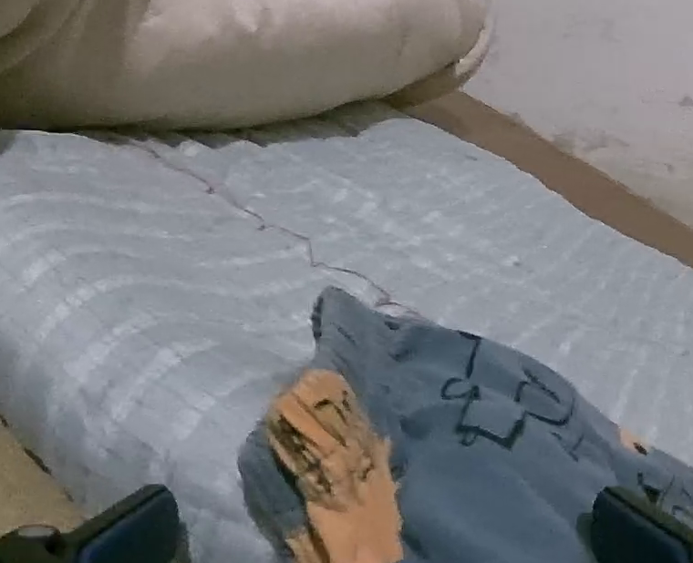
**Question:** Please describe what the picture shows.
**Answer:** A blue-grey cloth with orange areas and black markings lies on a pale grey quilted surface, with a large cream-coloured cushion-like item behind it, a brown edge and a white wall to the right, and two dark gripper fingers in the lower corners.

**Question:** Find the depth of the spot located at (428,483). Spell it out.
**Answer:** Fourteen centimetres.

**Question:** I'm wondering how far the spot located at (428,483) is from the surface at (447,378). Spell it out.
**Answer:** Five centimetres.

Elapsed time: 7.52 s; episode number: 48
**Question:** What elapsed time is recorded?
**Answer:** 7.52 s

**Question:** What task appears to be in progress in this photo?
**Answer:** Handling a piece of fabric

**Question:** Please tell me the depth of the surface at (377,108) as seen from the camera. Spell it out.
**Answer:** Sixty-nine centimetres.

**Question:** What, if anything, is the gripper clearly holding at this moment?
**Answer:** Nothing clearly held

